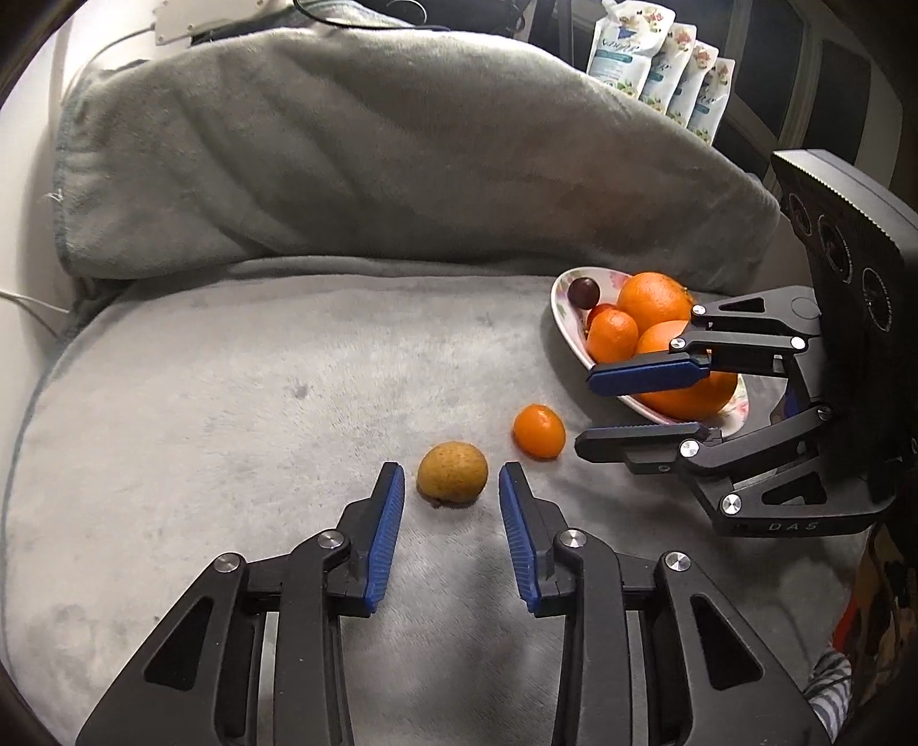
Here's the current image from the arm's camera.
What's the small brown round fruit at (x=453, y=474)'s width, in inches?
I'd estimate 1.2 inches.
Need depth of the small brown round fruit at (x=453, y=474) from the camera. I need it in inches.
5.5 inches.
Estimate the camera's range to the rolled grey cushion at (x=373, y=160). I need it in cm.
Its depth is about 19.5 centimeters.
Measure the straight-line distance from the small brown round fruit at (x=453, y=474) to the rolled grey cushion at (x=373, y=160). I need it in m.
Around 0.198 meters, point to point.
